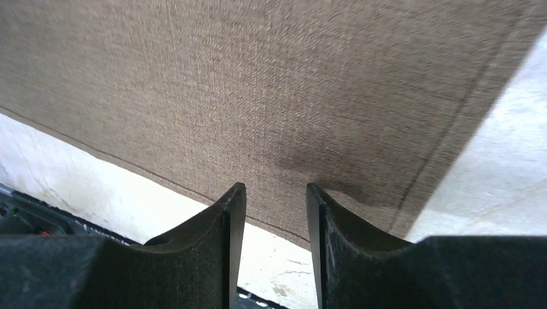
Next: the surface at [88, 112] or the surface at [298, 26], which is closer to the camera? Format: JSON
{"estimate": "surface at [298, 26]"}
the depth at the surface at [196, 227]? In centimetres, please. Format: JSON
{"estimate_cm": 8.6}
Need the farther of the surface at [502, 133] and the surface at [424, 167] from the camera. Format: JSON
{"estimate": "surface at [424, 167]"}
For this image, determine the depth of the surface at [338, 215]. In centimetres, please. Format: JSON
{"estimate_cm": 9.6}
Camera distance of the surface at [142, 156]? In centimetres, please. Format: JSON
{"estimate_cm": 21.6}
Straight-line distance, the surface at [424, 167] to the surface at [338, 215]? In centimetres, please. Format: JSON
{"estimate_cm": 5.5}
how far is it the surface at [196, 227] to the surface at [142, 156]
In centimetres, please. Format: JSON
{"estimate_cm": 15.5}
